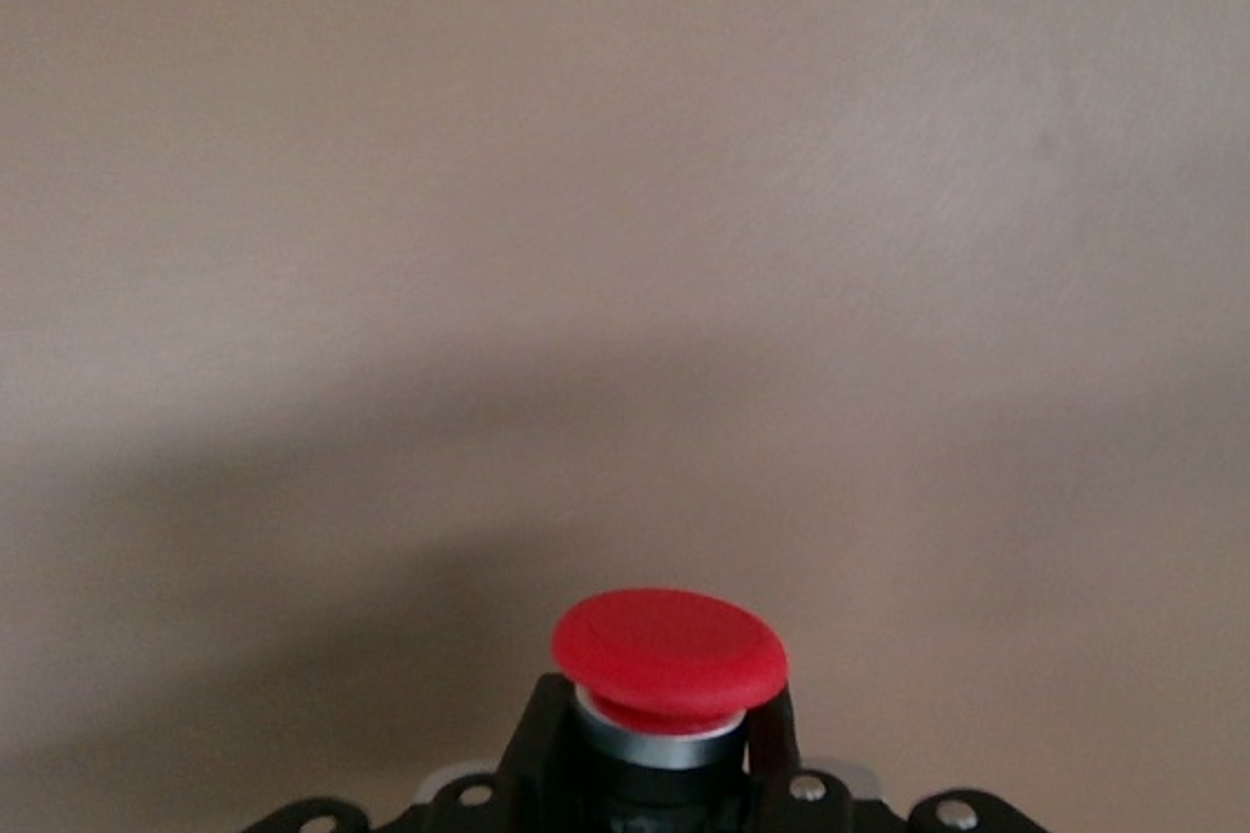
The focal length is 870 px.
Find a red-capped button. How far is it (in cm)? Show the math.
Location: (671, 660)
Opposite edges: (558, 661), (785, 661)
Span in pixels = 785 − 558 = 227 px
Real span ≈ 3.7 cm
Distance from the camera = focal length × real span / span in pixels = 870 × 3.7 / 227 = 14.2 cm
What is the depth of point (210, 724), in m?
0.319
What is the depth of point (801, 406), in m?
0.304
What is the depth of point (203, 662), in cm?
31.6
